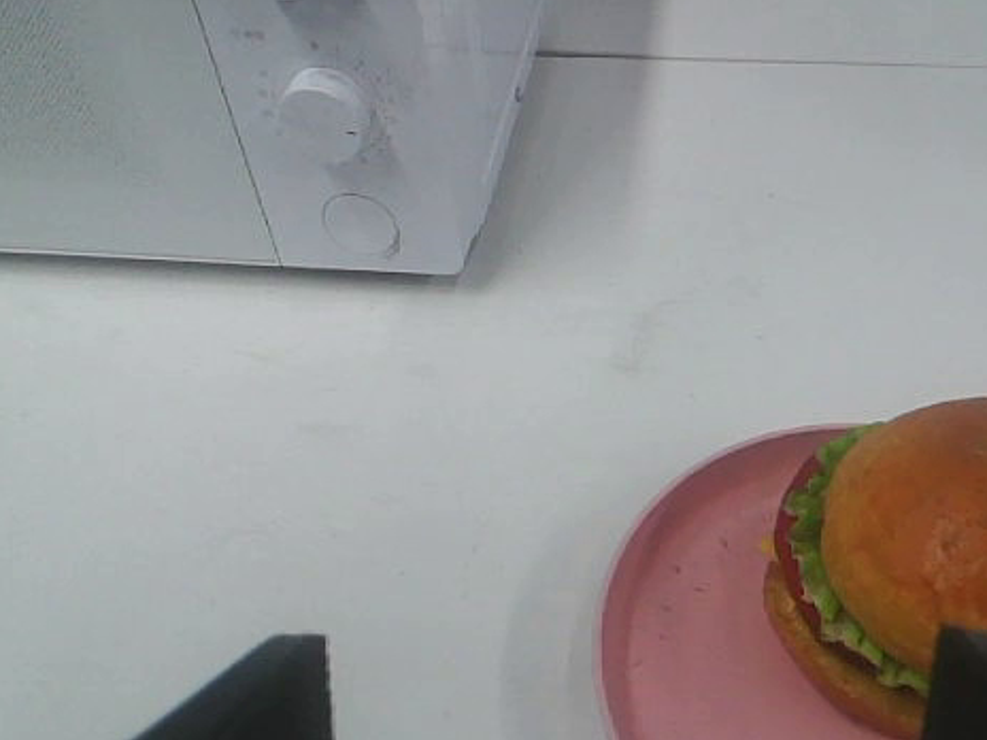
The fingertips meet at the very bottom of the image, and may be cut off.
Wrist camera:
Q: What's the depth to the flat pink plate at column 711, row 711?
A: approx. 15 in
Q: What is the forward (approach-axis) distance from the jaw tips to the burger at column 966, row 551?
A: approx. 7 in
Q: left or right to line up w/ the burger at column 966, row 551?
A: right
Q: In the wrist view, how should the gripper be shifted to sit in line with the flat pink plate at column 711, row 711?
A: right: 1 in; down: 6 in
